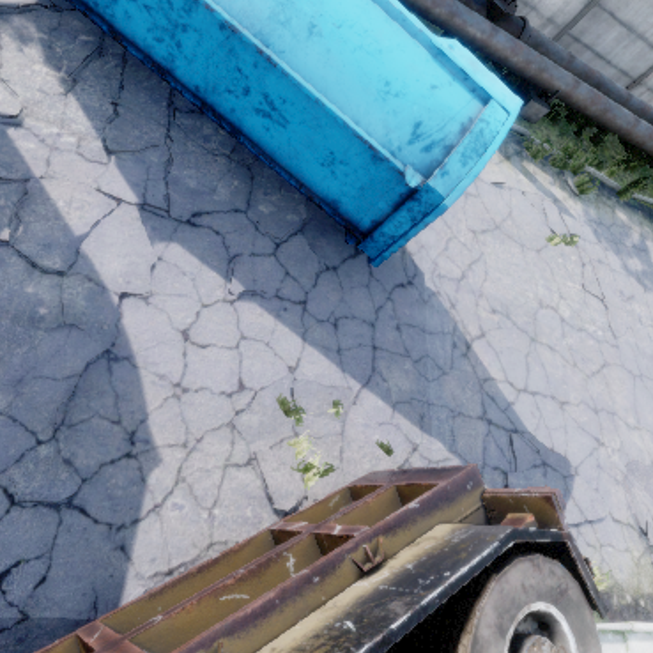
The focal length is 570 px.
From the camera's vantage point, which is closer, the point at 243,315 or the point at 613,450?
the point at 243,315

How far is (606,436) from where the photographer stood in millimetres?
9006

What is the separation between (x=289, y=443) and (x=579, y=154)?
10.5m

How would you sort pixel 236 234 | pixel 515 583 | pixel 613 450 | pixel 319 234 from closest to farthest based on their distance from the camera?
pixel 515 583
pixel 236 234
pixel 319 234
pixel 613 450

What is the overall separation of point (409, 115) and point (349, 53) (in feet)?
2.98

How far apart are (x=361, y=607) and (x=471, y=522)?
1.34 m

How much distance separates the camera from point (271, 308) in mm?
6964

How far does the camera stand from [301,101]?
6.05 meters

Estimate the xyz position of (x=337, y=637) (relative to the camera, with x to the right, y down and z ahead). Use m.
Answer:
(0.08, 1.60, 3.19)

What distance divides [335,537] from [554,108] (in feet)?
41.0

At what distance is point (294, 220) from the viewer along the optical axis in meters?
7.58

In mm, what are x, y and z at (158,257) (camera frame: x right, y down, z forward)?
(-1850, -810, 6487)

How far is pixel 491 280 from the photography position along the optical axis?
918 cm

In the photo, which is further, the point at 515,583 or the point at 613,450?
the point at 613,450

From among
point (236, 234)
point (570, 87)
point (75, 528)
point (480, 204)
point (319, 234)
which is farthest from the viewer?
point (570, 87)

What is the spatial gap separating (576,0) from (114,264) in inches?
493

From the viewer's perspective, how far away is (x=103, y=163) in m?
6.62

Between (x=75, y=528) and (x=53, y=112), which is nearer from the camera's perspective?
(x=75, y=528)

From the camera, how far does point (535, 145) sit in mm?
11256

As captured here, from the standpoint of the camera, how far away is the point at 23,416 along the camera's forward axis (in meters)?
5.36

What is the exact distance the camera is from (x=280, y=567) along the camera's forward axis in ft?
13.9

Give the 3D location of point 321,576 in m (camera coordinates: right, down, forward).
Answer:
(-0.01, 1.49, 3.69)

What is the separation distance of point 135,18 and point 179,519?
5.37 metres
